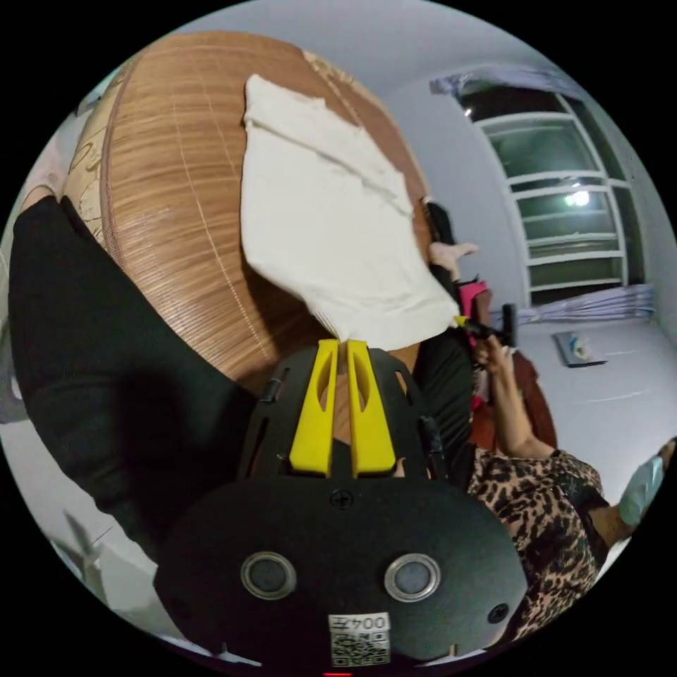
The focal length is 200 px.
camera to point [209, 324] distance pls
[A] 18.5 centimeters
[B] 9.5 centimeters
A

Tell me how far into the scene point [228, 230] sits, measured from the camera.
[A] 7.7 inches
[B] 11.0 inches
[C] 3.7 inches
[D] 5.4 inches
A

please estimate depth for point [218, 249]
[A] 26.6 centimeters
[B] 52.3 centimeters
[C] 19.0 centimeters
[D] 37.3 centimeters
C

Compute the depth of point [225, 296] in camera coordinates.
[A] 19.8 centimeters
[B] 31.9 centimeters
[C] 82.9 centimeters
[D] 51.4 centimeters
A

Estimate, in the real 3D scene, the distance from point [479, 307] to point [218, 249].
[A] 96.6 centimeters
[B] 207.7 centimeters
A

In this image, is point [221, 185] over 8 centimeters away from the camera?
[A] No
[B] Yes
B

